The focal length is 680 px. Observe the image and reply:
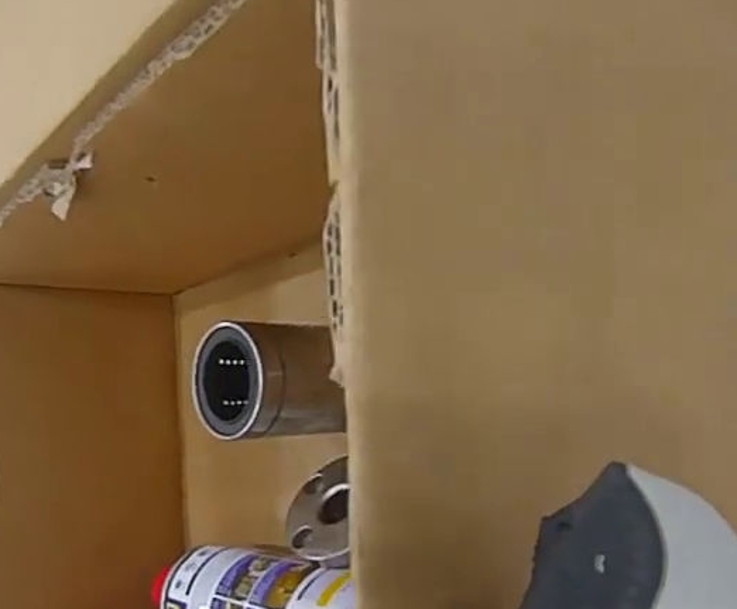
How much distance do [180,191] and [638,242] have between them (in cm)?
18.4

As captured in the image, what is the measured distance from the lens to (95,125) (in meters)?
0.218

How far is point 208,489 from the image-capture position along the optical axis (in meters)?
0.402

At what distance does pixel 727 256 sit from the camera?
149 millimetres

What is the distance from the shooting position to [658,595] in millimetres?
79

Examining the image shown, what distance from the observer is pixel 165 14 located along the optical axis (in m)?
0.177

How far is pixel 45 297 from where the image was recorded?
37.3 cm

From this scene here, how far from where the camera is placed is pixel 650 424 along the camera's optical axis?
138 millimetres

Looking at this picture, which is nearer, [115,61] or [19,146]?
[115,61]

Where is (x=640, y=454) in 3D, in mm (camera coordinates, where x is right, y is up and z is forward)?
(51, -29, 137)

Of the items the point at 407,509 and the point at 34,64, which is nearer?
the point at 407,509

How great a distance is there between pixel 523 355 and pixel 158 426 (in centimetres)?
32.8

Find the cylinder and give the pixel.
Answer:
(253, 382)

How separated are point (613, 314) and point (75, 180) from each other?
0.195 meters

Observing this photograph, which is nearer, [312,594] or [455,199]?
[455,199]

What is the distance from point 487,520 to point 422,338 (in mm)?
36

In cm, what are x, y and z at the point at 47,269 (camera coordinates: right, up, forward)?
(-17.0, 2.2, 34.3)

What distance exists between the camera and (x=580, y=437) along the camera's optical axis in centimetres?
13.3
